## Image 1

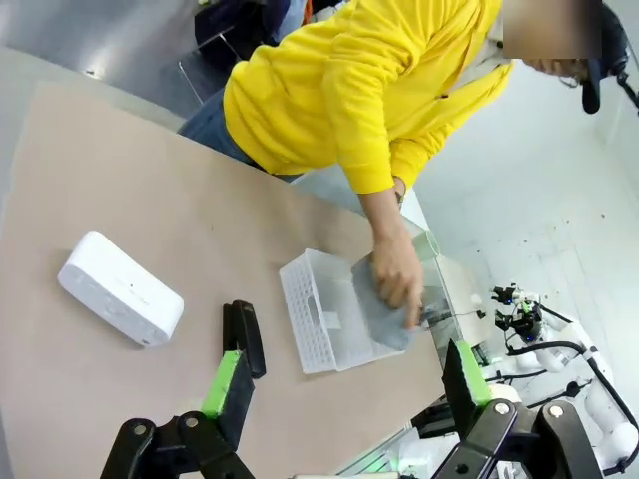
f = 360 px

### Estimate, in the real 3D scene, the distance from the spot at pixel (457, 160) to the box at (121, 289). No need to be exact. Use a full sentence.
The 3D distance between the spot at pixel (457, 160) and the box at (121, 289) comes to 375 cm.

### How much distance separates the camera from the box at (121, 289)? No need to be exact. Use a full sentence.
The depth at the box at (121, 289) is 31 cm.

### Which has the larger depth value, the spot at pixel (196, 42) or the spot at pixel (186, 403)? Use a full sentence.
Looking at the spot at pixel (196, 42) and the spot at pixel (186, 403), the one further back is the spot at pixel (196, 42).

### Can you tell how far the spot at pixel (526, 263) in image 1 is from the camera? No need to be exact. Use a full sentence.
The depth at the spot at pixel (526, 263) in image 1 is 356 cm.

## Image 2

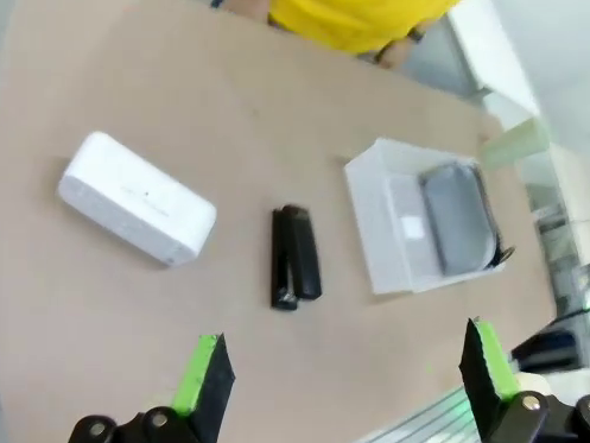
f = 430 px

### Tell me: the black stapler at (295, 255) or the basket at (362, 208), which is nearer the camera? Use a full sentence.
Of the black stapler at (295, 255) and the basket at (362, 208), the shallower in depth is the black stapler.

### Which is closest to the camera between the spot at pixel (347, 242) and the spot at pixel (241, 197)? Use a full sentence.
Measured from the camera, the closer of the spot at pixel (347, 242) and the spot at pixel (241, 197) is the spot at pixel (241, 197).

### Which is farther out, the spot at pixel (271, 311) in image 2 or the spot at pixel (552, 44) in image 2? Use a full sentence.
Of the spot at pixel (271, 311) in image 2 and the spot at pixel (552, 44) in image 2, the camera is farther from the spot at pixel (552, 44) in image 2.

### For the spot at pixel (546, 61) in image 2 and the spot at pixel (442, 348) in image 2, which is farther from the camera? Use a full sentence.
Of the spot at pixel (546, 61) in image 2 and the spot at pixel (442, 348) in image 2, the more distant from the viewpoint is the spot at pixel (546, 61) in image 2.

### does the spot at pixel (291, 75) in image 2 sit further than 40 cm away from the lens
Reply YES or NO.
YES.

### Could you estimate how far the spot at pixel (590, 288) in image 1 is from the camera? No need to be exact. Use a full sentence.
In camera coordinates, the spot at pixel (590, 288) in image 1 has a depth of 302 cm.

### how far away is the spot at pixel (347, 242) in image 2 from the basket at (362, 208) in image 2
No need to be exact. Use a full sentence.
The vector from the basket at (362, 208) in image 2 to the spot at pixel (347, 242) in image 2 has a length of 5 cm.

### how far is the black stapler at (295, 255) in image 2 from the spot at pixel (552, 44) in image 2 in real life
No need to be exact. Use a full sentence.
The distance of the spot at pixel (552, 44) in image 2 from the black stapler at (295, 255) in image 2 is about 365 cm.

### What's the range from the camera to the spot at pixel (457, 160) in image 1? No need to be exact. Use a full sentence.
Relative to the camera, the spot at pixel (457, 160) in image 1 sits at a depth of 354 cm.

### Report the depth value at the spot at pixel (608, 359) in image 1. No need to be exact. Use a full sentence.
The estimated depth of the spot at pixel (608, 359) in image 1 from the camera is 275 cm.

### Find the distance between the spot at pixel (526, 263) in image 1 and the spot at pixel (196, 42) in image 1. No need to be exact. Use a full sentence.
Between the spot at pixel (526, 263) in image 1 and the spot at pixel (196, 42) in image 1, the distance is 375 cm.

